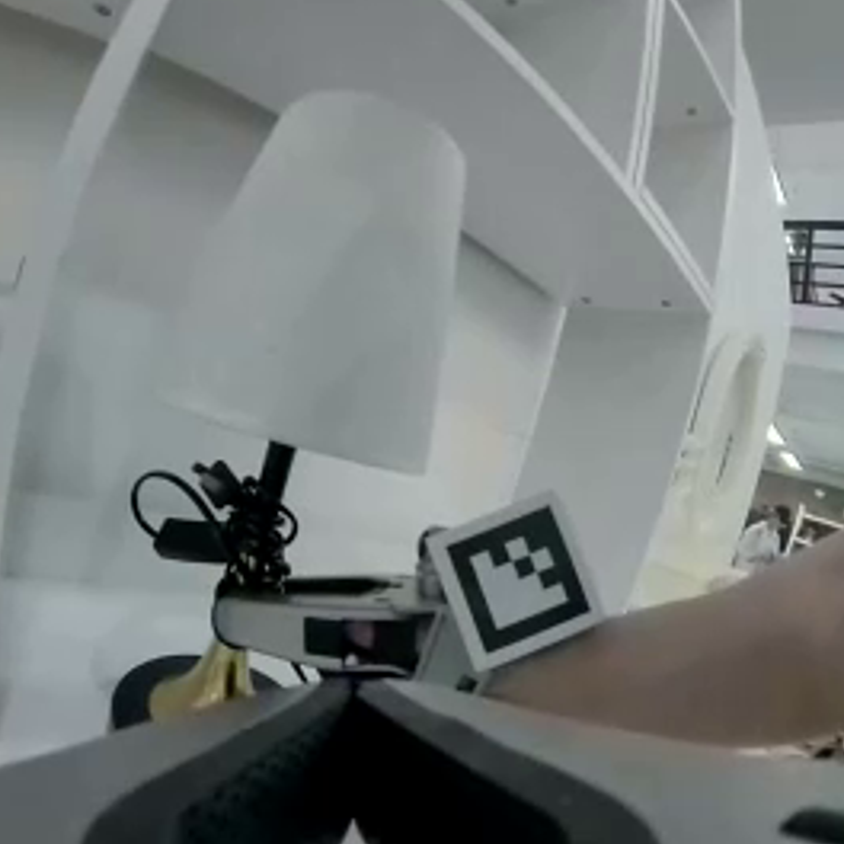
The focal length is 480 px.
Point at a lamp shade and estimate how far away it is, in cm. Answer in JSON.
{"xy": [324, 282], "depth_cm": 19.1}
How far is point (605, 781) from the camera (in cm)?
6.1
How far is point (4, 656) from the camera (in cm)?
27.7
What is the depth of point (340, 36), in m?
0.291
